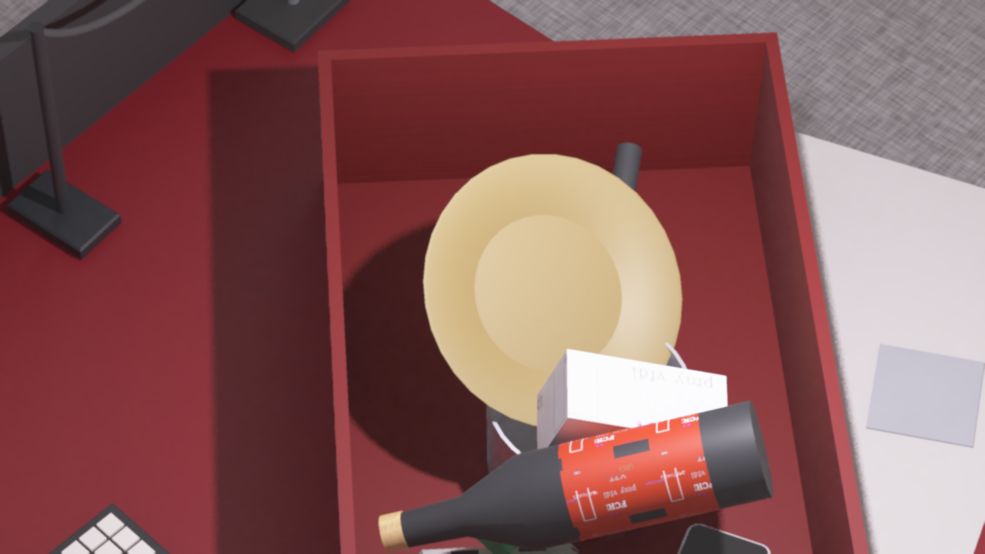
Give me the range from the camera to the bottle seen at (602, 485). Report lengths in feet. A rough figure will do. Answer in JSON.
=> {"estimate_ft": 7}
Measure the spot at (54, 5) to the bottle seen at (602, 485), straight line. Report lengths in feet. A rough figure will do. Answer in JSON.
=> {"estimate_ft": 2}
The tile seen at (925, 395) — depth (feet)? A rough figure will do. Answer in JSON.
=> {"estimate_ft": 8}
